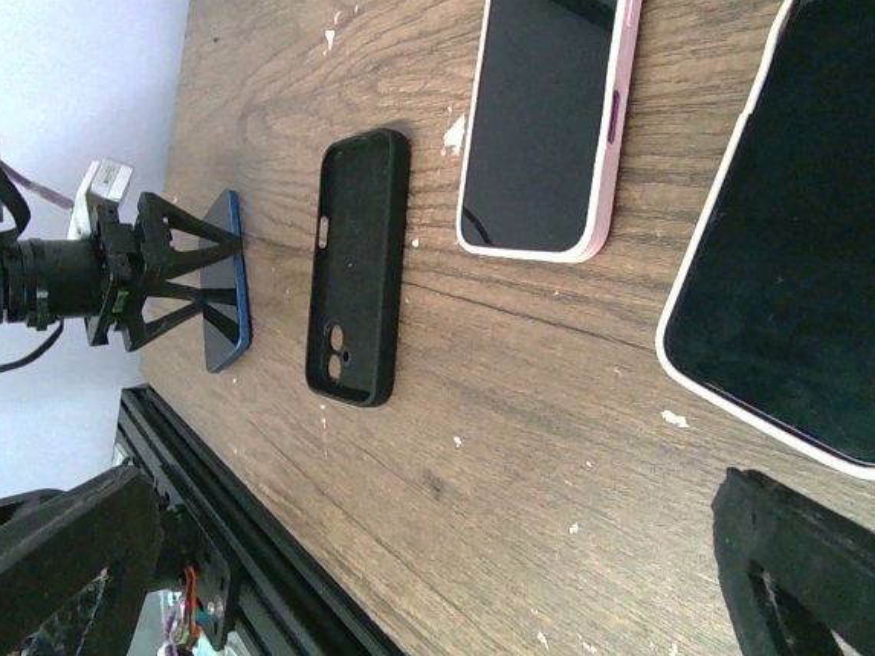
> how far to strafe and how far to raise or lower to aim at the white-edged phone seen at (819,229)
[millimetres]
103 right / 19 up
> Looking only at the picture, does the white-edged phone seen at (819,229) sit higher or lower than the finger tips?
higher
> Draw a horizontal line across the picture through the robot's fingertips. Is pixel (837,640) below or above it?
below
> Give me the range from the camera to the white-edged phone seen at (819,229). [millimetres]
158
